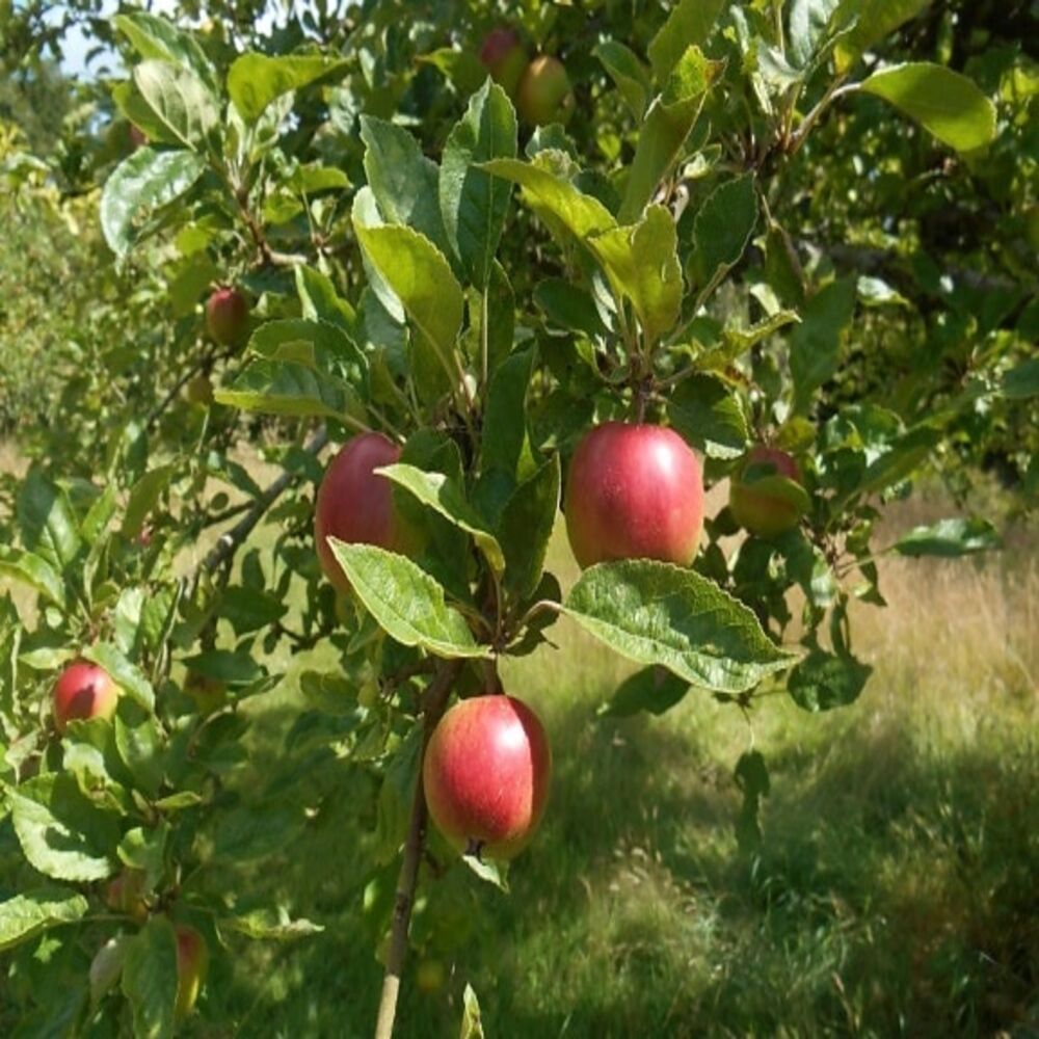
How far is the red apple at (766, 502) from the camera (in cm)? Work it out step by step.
Edge pixels: (764, 445), (764, 537)
Actual size: about 6.9 cm
Size in pixels = 537 - 445 = 92 px
Focal length: about 1140 px
Depth = focal length * actual size / size in pixels = 1140 * 6.9 / 92 = 85.5 cm
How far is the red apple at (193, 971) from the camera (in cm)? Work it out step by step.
Edge pixels: (184, 925), (184, 1018)
Actual size: about 6.6 cm
Size in pixels = 1018 - 925 = 93 px
Depth = focal length * actual size / size in pixels = 1140 * 6.6 / 93 = 80.9 cm
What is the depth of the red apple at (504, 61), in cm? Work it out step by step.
Edge pixels: (485, 36), (518, 92)
Actual size: about 7.3 cm
Size in pixels = sqrt((518 - 485)^2 + (92 - 36)^2) = 65 px
Depth = focal length * actual size / size in pixels = 1140 * 7.3 / 65 = 128.0 cm
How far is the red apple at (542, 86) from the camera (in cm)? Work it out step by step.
Edge pixels: (545, 55), (545, 125)
Actual size: about 7.8 cm
Size in pixels = 125 - 55 = 70 px
Depth = focal length * actual size / size in pixels = 1140 * 7.8 / 70 = 127.0 cm
